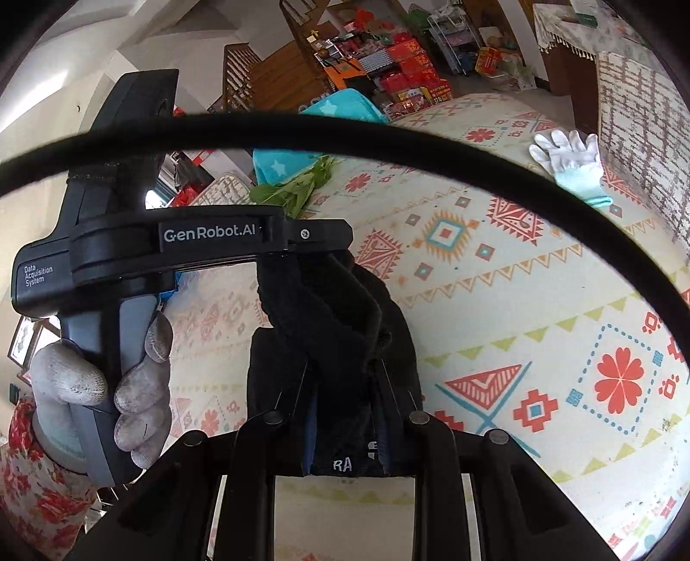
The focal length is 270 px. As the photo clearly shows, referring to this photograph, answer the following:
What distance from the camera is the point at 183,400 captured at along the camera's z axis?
0.431 metres

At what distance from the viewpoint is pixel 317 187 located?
561mm

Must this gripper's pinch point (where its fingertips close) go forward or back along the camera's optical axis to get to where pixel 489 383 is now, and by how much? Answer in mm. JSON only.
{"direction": "forward", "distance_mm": 60}

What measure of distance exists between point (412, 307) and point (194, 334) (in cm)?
49.2

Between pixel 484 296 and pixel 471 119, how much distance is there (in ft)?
1.368

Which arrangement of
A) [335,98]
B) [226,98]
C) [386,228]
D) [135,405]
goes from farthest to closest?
[226,98], [335,98], [386,228], [135,405]

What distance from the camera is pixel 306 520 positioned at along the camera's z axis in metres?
0.198

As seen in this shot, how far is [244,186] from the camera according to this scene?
2.760 ft

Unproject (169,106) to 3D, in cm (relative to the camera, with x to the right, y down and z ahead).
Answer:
(-8.1, -9.0, 8.1)

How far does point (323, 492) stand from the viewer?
0.210m

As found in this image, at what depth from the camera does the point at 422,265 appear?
294 mm

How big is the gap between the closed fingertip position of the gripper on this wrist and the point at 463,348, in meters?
0.142

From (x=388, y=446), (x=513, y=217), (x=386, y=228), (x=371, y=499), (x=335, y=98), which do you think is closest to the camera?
(x=388, y=446)

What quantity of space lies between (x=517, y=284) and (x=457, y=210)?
0.445ft

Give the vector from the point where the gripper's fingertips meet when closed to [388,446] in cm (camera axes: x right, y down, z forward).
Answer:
(1.3, 0.9, -5.9)

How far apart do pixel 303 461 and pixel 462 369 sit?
0.187 m

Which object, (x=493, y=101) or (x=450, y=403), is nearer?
(x=450, y=403)

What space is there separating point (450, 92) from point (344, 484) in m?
2.700

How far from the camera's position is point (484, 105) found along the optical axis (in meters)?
0.406

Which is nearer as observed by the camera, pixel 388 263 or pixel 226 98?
pixel 388 263

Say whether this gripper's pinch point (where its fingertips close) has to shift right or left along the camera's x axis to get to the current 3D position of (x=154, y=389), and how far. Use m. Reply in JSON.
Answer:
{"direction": "left", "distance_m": 0.094}

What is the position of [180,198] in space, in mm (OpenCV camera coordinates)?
(-1854, -1137, 2513)

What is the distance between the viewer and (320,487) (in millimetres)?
214

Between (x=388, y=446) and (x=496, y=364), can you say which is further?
(x=496, y=364)

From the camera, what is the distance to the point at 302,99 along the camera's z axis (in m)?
2.715

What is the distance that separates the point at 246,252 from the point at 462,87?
341.2cm

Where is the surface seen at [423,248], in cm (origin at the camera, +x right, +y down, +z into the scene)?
(10.0, -5.9, 30.7)
